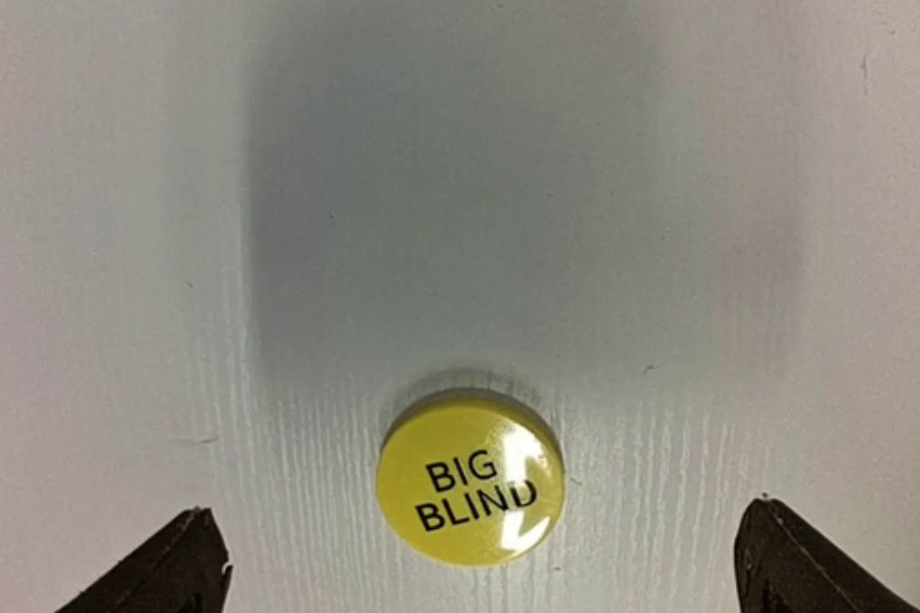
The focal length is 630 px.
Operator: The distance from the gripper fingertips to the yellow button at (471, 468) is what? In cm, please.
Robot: The yellow button at (471, 468) sits 6.0 cm from the gripper's fingertips.
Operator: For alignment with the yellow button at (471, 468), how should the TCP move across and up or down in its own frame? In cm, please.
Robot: The in-plane displacement from the gripper axis to the yellow button at (471, 468) amounts to 0.1 cm left and 3.4 cm down.
